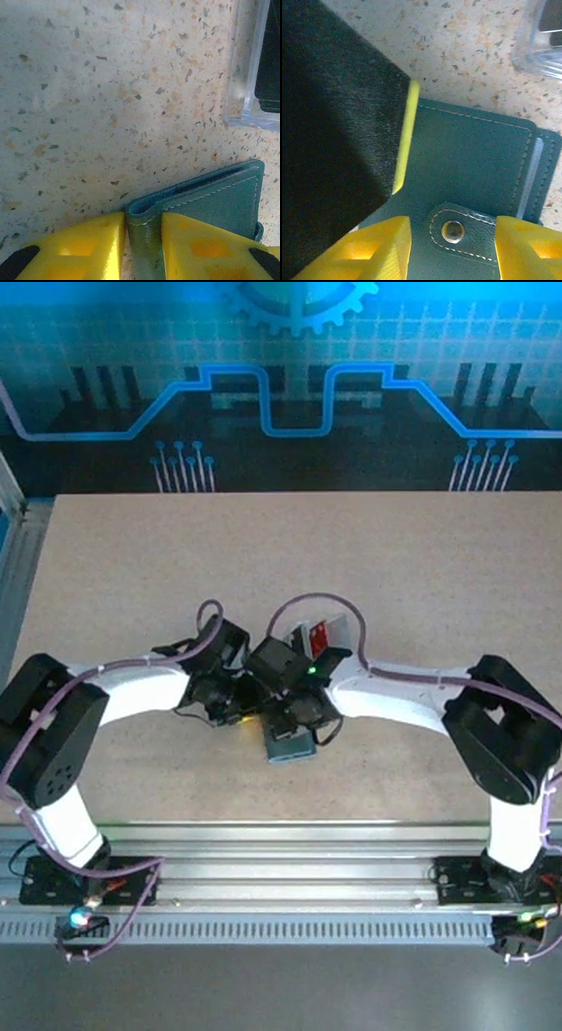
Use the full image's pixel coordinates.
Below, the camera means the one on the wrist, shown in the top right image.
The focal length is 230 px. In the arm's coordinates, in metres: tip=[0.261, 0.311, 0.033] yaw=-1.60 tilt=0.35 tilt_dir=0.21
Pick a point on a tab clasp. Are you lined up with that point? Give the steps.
Tab clasp: pixel (473, 236)
Spot straight below the gripper: (453, 223)
Gap right in the picture ~ 0.008 m
Gap up in the picture ~ -0.006 m
Picture right, in the arm's axes = (cos(yaw), sin(yaw)) = (cos(-1.60), sin(-1.60)) = (-0.029, -1.000)
Picture up, in the arm's axes = (-sin(yaw), cos(yaw)) = (1.000, -0.029)
Move = gap right * picture right + gap up * picture up = 0.008 * (-0.029, -1.000) + (-0.006) * (1.000, -0.029) = (-0.006, -0.008) m
Goal = tip + move = (0.261, 0.311) + (-0.006, -0.008) = (0.255, 0.303) m
Length of the move = sqrt((-0.006)**2 + (-0.008)**2) = 0.010 m
Lined up (within 0.02 m)? 0.010 < 0.02, so yes
